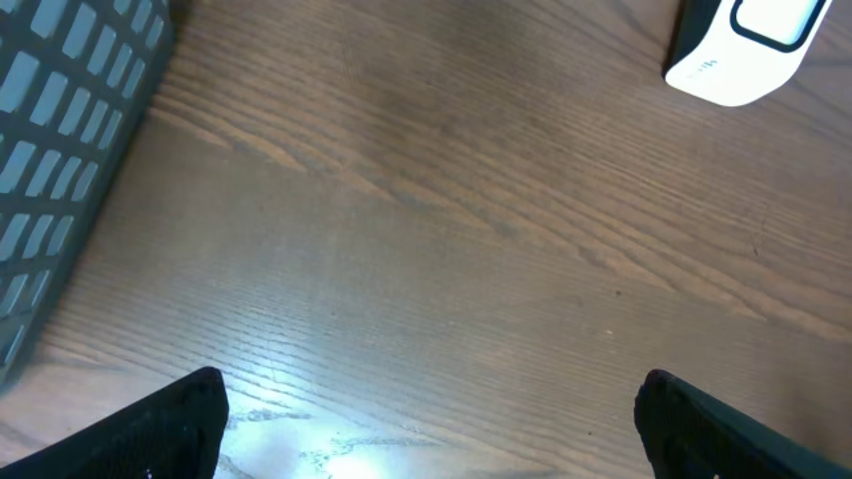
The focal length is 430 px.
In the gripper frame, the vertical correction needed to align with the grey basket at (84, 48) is 6.4 centimeters up.
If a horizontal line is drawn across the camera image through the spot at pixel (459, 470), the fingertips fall above it.
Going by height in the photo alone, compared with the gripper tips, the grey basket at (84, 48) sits higher.
